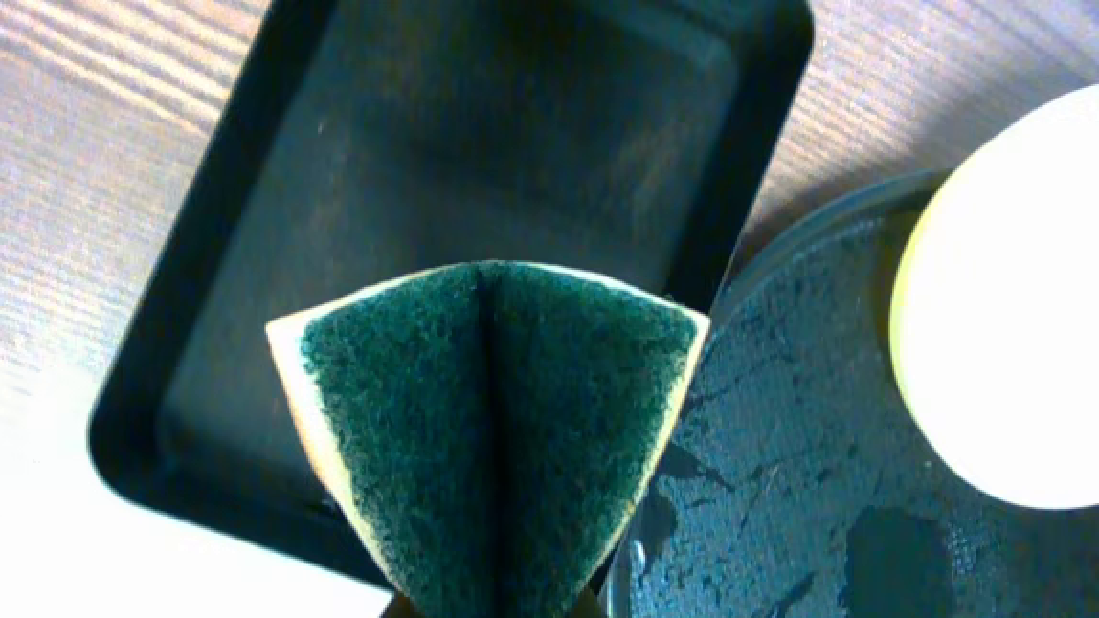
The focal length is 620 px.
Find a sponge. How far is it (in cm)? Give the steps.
Position in the image: (489, 375)
Opposite edges: (463, 264), (576, 593)
Apparent size = sqrt((576 - 463)**2 + (593 - 264)**2) = 348 px
Actual size ~ 4.1 cm
Depth = focal length * actual size / apparent size = 620 * 4.1 / 348 = 7.3 cm
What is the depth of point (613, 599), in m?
0.266
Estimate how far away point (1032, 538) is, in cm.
30.4
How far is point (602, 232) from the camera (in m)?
0.268
